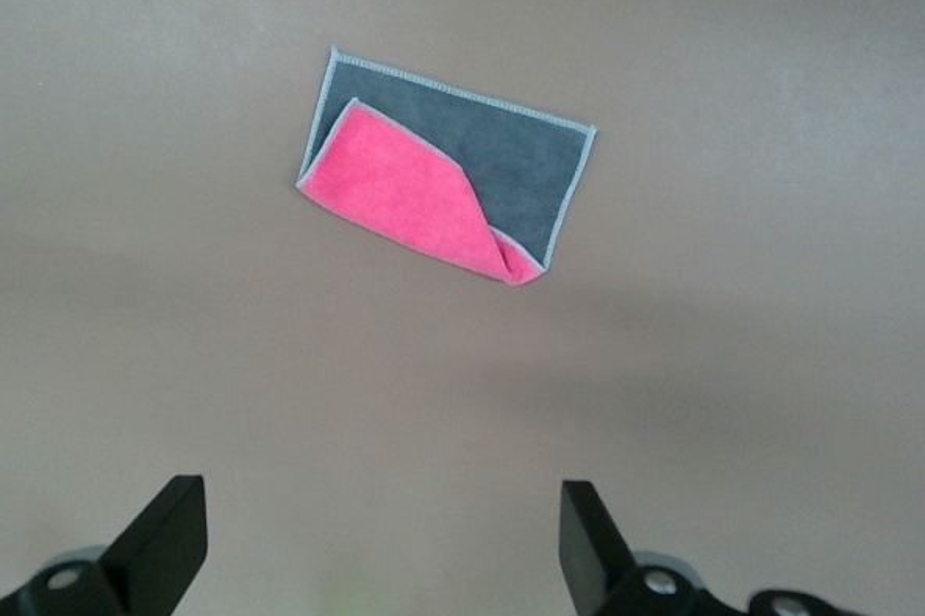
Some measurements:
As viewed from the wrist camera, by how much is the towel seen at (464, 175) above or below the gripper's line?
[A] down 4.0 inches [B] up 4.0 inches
B
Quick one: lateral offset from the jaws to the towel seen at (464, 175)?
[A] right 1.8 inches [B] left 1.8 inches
A
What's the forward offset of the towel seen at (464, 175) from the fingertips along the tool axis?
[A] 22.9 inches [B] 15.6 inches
B
